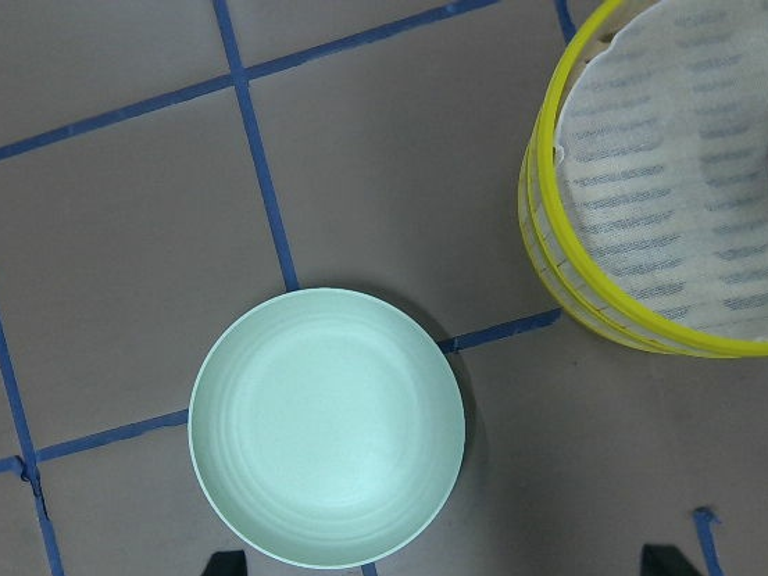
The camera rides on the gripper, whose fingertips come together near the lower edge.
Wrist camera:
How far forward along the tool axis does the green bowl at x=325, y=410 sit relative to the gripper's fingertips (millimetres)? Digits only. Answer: 319
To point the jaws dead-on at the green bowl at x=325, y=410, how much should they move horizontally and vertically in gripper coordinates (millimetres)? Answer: left: 63 and down: 35
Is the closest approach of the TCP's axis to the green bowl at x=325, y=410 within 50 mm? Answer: No.
